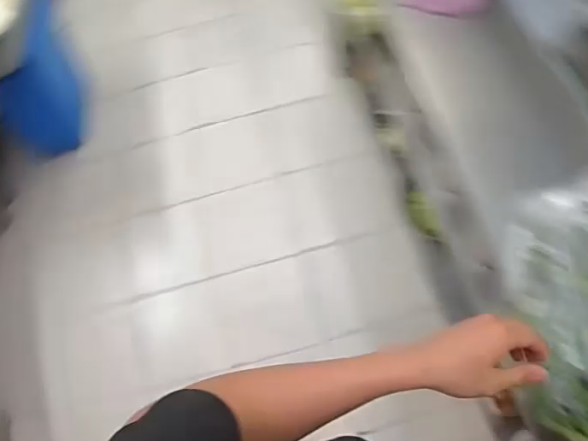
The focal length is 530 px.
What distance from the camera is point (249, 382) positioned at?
45.2cm

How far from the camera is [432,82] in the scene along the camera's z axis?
92.9cm

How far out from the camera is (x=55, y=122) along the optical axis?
1.763 metres

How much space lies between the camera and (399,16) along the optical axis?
104.8 cm

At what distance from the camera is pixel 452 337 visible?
18.52 inches

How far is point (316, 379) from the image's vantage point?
1.512ft

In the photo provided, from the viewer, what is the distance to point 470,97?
868 mm

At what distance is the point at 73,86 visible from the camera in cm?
169.5
